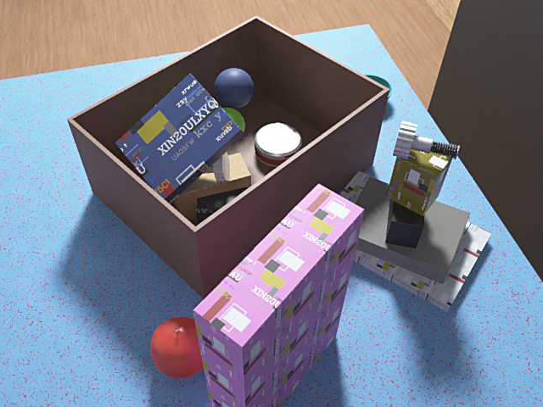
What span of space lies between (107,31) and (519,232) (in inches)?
73.97

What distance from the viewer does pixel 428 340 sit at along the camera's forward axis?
79.5 centimetres

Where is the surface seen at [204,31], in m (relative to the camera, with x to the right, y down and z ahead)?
(-0.289, -0.743, 2.407)

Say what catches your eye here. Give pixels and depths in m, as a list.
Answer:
- box (279, 304): 0.506 m
- can (277, 144): 0.990 m
- bolt (420, 143): 0.741 m

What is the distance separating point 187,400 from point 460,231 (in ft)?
1.546

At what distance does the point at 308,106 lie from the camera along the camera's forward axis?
3.430ft

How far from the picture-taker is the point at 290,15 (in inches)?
98.11

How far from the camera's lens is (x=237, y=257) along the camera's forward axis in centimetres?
82.5

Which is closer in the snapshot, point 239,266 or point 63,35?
point 239,266

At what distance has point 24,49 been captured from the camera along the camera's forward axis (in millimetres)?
2313

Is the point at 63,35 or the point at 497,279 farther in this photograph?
the point at 63,35

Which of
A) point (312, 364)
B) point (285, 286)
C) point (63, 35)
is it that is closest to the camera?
point (285, 286)

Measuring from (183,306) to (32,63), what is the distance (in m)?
1.818

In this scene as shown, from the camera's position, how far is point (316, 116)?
1.046m

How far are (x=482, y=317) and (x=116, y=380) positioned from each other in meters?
0.524

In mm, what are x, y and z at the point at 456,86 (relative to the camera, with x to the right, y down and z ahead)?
(464, -296, 1427)

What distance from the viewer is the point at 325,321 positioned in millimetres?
693

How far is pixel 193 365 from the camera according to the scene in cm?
71.0
